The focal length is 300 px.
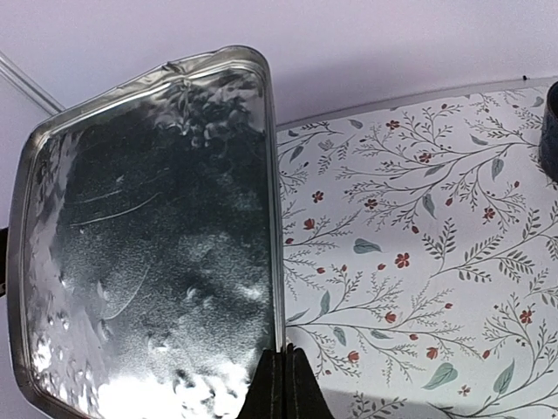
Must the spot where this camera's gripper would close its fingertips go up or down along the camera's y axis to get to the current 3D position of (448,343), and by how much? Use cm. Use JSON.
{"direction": "down", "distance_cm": 7.2}

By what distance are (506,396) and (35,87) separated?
0.934m

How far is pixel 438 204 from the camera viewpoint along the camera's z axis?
0.968 ft

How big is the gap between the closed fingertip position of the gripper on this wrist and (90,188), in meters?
0.129

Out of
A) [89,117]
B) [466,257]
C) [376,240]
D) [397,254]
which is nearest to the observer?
[89,117]

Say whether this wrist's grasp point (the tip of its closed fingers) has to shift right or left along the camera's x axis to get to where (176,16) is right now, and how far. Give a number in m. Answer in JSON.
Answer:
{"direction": "left", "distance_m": 0.150}

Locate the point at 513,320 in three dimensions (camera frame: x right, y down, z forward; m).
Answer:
(0.213, 0.103, 0.199)

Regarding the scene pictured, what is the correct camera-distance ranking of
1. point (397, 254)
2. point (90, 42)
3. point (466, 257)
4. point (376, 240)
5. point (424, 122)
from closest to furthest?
point (466, 257) < point (397, 254) < point (376, 240) < point (424, 122) < point (90, 42)

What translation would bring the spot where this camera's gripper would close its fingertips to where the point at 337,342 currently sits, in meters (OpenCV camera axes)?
(0.057, 0.085, 0.185)

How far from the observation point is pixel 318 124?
45.3 centimetres

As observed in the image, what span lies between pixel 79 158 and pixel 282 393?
0.528 feet

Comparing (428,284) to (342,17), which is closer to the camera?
(428,284)

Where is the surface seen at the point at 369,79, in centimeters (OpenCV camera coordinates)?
(13.1, -18.8, 39.7)

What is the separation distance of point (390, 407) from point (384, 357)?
0.164 feet

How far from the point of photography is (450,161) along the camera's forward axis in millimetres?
310

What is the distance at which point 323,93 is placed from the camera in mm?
438

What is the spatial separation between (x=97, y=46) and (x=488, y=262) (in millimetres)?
643

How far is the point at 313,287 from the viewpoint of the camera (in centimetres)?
32.3

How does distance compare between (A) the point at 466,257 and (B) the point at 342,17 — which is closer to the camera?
(A) the point at 466,257

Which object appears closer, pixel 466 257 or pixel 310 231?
pixel 466 257

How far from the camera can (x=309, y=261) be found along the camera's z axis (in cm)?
34.3

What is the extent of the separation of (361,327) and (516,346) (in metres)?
0.157

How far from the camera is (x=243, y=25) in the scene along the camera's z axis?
355mm

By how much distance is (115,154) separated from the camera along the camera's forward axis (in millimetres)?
139

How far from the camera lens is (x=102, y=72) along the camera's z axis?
0.455 metres

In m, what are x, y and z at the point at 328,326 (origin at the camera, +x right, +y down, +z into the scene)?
(0.050, 0.124, 0.292)

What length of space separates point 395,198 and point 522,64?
0.290 m
